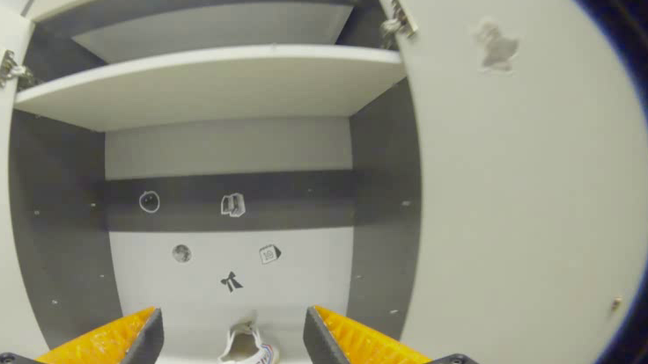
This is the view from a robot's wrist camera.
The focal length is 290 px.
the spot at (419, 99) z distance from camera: 0.276 metres
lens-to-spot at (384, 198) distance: 0.405 metres
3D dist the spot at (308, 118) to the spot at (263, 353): 0.466 metres
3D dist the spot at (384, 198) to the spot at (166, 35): 0.476 metres
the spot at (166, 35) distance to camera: 0.382 metres
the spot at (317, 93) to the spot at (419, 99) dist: 0.169 metres
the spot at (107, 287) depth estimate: 0.400 metres
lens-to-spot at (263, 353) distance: 0.294 metres
